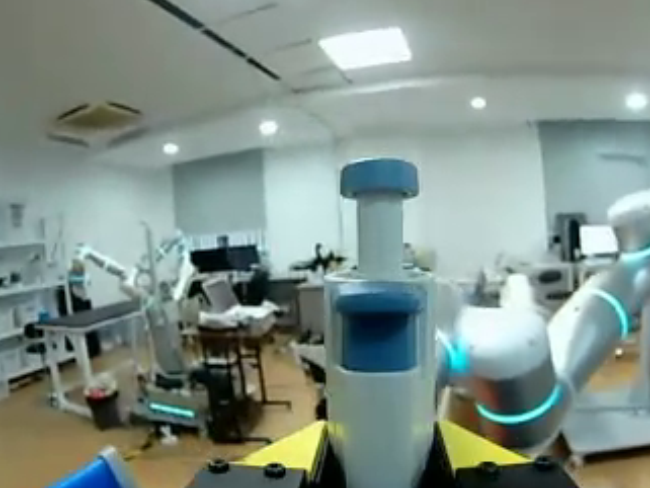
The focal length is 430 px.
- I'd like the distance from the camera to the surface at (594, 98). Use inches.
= 145.5
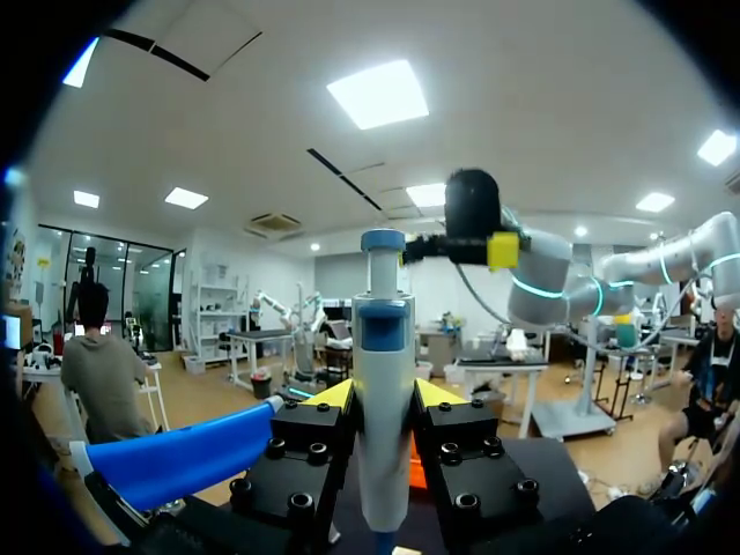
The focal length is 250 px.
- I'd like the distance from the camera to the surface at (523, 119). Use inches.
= 55.5
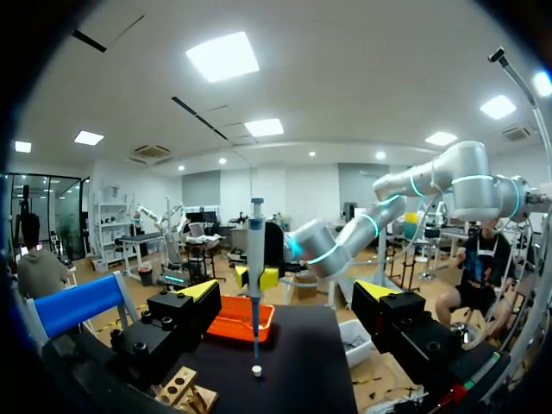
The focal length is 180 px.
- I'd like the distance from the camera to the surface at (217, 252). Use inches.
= 189.6
